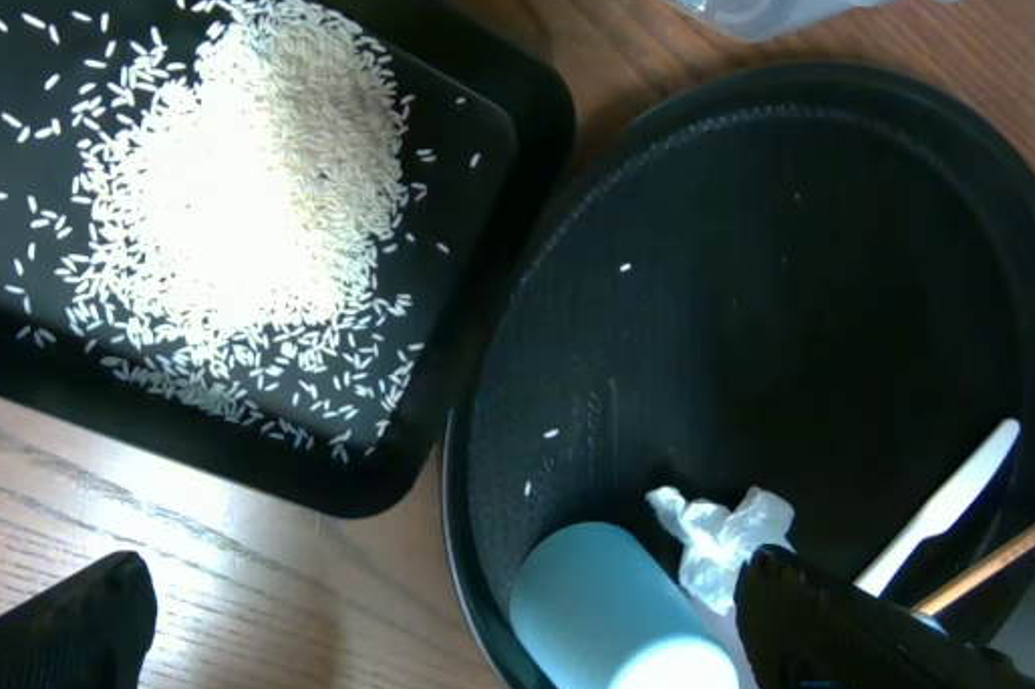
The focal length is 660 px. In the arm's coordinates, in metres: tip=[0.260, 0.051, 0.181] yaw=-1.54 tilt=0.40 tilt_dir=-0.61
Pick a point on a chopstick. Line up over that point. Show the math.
Chopstick: at (1031, 538)
Spot straight below the gripper: (336, 370)
Gap right in the picture: about 0.373 m
Gap up in the picture: about -0.103 m
Picture right, in the arm's axes = (cos(yaw), sin(yaw)) = (cos(-1.54), sin(-1.54)) = (0.031, -1.000)
Picture up, in the arm's axes = (-sin(yaw), cos(yaw)) = (1.000, 0.031)
Move = gap right * picture right + gap up * picture up = 0.373 * (0.031, -1.000) + (-0.103) * (1.000, 0.031) = (-0.091, -0.376) m
Goal = tip + move = (0.260, 0.051) + (-0.091, -0.376) = (0.169, -0.325) m
Length of the move = sqrt((-0.091)^2 + (-0.376)^2) = 0.387 m
Lined up already (within 0.02 m)? 0.387 >= 0.02, so no
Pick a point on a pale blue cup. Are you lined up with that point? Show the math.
Pale blue cup: at (611, 631)
Spot straight below the gripper: (336, 370)
Gap right in the picture: about 0.099 m
Gap up in the picture: about -0.096 m
Picture right, in the arm's axes = (cos(yaw), sin(yaw)) = (cos(-1.54), sin(-1.54)) = (0.031, -1.000)
Picture up, in the arm's axes = (-sin(yaw), cos(yaw)) = (1.000, 0.031)
Move = gap right * picture right + gap up * picture up = 0.099 * (0.031, -1.000) + (-0.096) * (1.000, 0.031) = (-0.093, -0.102) m
Goal = tip + move = (0.260, 0.051) + (-0.093, -0.102) = (0.167, -0.051) m
Length of the move = sqrt((-0.093)^2 + (-0.102)^2) = 0.138 m
Lined up (within 0.02 m)? 0.138 >= 0.02, so no
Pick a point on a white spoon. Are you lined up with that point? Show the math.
White spoon: at (955, 494)
Spot straight below the gripper: (336, 370)
Gap right in the picture: about 0.336 m
Gap up in the picture: about -0.079 m
Picture right, in the arm's axes = (cos(yaw), sin(yaw)) = (cos(-1.54), sin(-1.54)) = (0.031, -1.000)
Picture up, in the arm's axes = (-sin(yaw), cos(yaw)) = (1.000, 0.031)
Move = gap right * picture right + gap up * picture up = 0.336 * (0.031, -1.000) + (-0.079) * (1.000, 0.031) = (-0.069, -0.338) m
Goal = tip + move = (0.260, 0.051) + (-0.069, -0.338) = (0.191, -0.287) m
Length of the move = sqrt((-0.069)^2 + (-0.338)^2) = 0.345 m
Lined up (within 0.02 m)? 0.345 >= 0.02, so no
